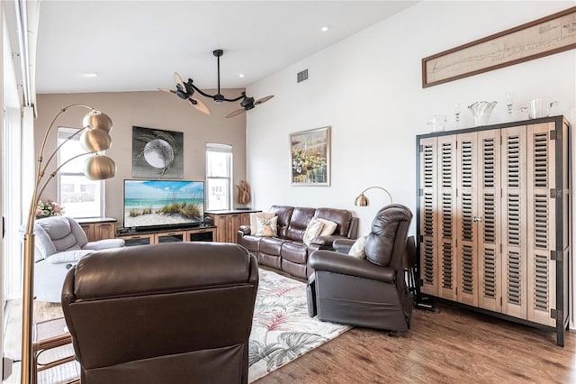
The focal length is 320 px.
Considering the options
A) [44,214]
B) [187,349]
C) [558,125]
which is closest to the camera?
[187,349]

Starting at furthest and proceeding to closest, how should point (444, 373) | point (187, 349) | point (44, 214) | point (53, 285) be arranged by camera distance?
point (44, 214)
point (53, 285)
point (444, 373)
point (187, 349)

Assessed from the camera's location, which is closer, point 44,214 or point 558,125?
point 558,125

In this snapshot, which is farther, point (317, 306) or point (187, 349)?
point (317, 306)

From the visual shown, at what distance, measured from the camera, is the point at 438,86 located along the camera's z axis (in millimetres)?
3953

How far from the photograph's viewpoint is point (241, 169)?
733cm

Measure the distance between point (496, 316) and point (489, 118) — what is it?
6.50ft

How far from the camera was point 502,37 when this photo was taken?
3.40 m

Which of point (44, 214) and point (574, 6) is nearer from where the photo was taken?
point (574, 6)

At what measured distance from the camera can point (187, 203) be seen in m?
6.25

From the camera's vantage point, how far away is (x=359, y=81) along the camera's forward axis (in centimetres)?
491

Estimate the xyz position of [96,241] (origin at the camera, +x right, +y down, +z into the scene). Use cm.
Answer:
(-296, 76, 494)

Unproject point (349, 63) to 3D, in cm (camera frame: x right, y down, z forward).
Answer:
(97, -203, 504)

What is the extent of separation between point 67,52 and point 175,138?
2709 millimetres

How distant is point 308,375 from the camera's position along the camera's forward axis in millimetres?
2285

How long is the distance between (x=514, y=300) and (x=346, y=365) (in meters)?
1.75

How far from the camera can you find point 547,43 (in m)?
3.10

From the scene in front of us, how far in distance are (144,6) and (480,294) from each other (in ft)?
14.2

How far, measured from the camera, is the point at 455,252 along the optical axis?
10.9 ft

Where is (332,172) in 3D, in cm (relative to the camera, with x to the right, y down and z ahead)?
(75, -32, 536)

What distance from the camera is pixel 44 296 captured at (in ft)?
11.8

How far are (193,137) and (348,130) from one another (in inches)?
128

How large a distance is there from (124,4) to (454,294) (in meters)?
4.33
